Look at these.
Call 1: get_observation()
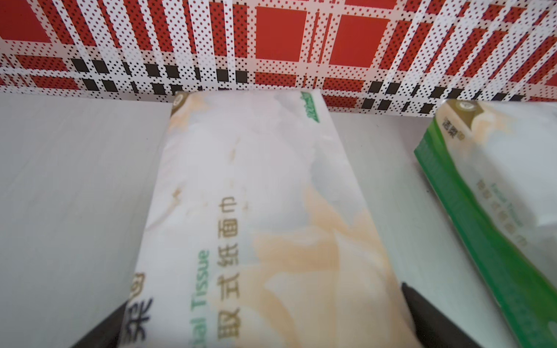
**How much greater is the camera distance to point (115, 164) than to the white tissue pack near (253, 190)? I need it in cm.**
7.5 cm

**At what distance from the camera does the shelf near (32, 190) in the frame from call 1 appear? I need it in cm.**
15.0 cm

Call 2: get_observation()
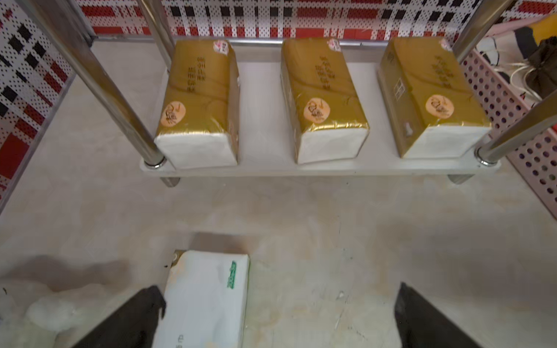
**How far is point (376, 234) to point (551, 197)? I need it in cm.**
27.9 cm

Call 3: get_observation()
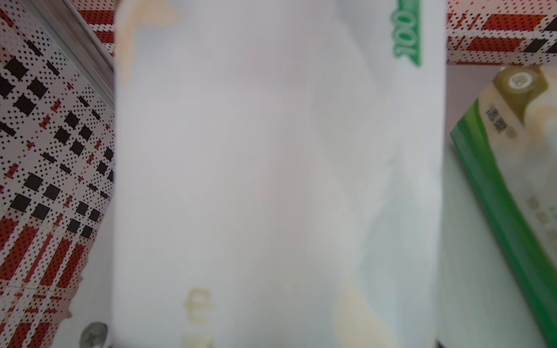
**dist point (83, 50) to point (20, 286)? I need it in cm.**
34.6 cm

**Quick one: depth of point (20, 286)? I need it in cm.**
36.2 cm

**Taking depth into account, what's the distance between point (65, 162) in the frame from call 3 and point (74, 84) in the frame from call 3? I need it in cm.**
12.6 cm

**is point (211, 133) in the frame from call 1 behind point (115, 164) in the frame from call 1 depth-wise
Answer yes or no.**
no

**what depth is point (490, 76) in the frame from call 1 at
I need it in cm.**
40.7 cm

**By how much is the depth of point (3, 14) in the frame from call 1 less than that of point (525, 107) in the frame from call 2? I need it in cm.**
6.6 cm

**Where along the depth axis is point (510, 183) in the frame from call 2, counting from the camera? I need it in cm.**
41.5 cm

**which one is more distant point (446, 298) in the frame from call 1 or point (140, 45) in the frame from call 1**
point (140, 45) in the frame from call 1

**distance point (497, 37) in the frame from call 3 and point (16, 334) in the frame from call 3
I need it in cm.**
80.6 cm

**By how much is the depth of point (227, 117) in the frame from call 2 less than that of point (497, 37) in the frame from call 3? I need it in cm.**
7.0 cm

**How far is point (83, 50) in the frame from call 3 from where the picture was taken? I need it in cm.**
38.6 cm

